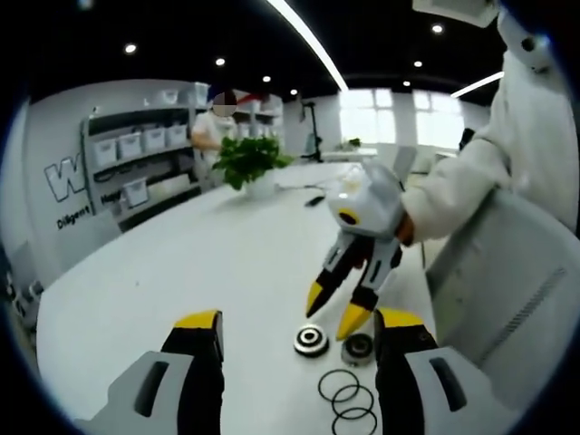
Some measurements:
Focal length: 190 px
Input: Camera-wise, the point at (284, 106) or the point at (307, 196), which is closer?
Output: the point at (307, 196)
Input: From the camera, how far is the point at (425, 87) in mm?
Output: approx. 3261 millimeters
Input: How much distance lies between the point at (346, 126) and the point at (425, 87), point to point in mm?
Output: approx. 2632 millimeters
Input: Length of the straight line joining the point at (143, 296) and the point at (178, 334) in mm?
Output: approx. 362 millimeters
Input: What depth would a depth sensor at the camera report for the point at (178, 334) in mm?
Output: approx. 71 millimeters
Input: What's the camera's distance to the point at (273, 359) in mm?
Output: approx. 191 millimeters
